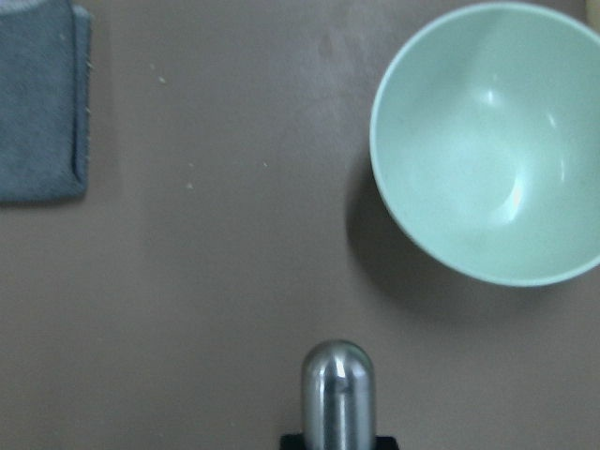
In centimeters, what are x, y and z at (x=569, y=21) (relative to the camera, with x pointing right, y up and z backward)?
(13.0, 9.8, -20.8)

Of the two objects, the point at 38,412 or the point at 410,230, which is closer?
the point at 410,230

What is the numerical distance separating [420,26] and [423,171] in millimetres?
96

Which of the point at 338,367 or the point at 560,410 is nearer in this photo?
the point at 338,367

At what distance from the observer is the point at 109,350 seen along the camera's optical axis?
0.25 metres

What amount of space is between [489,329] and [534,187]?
0.09m

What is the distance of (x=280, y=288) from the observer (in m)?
0.25

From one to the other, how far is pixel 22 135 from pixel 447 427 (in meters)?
0.29

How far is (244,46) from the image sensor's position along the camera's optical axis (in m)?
0.27

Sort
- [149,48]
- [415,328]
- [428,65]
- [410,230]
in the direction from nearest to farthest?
1. [410,230]
2. [428,65]
3. [415,328]
4. [149,48]

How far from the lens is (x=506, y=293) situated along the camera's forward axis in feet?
0.82

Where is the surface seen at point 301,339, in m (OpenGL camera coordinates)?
(0.000, -0.066, -0.246)

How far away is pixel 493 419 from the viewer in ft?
0.79

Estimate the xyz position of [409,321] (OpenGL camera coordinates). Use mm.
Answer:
(62, -56, -247)

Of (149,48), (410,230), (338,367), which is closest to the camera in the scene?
(338,367)

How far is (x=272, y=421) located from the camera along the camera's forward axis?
241 mm

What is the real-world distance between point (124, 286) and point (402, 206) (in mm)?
163

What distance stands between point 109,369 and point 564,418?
25.7 centimetres

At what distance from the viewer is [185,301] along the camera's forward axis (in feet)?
0.82

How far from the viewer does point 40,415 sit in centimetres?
24.2

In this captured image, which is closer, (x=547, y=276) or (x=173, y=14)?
(x=547, y=276)

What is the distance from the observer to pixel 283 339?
0.25 m

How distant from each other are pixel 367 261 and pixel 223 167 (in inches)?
4.00
